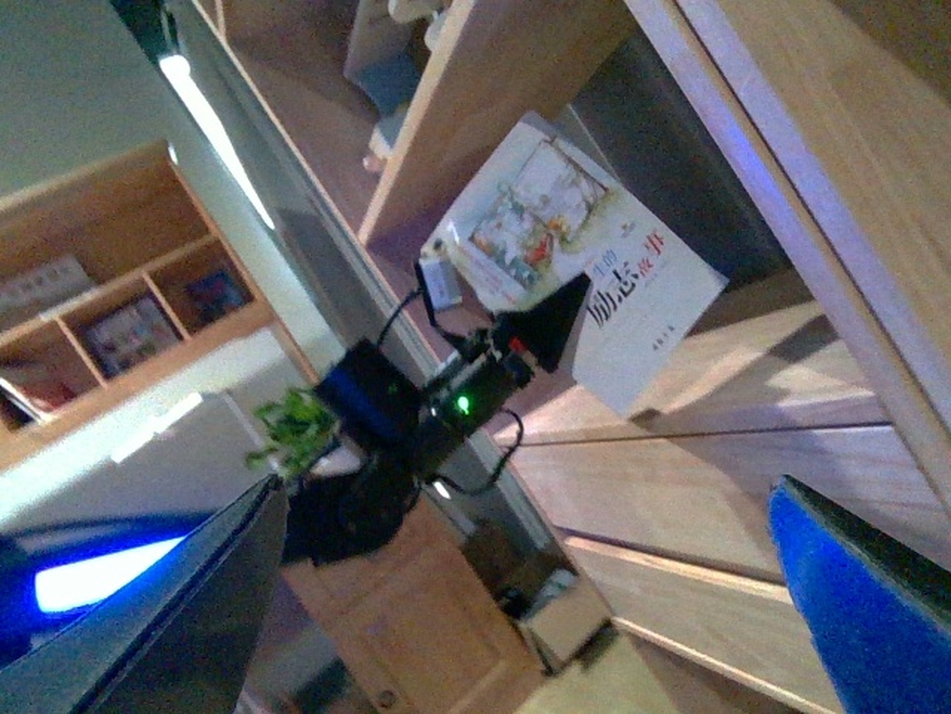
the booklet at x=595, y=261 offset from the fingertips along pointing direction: 363 millimeters
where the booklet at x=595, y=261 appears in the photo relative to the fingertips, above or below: Above
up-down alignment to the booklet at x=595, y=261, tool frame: Down 92 millimeters
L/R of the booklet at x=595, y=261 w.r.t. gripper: Right
